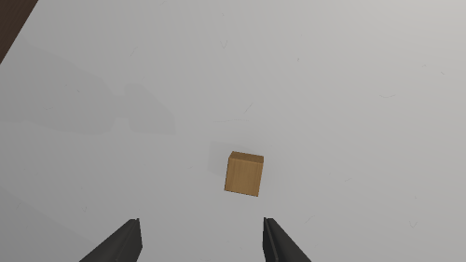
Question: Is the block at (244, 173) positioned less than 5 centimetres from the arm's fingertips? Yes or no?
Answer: no

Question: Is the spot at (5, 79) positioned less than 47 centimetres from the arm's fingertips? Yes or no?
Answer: yes

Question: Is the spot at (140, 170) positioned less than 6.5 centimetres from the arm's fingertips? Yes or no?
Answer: no

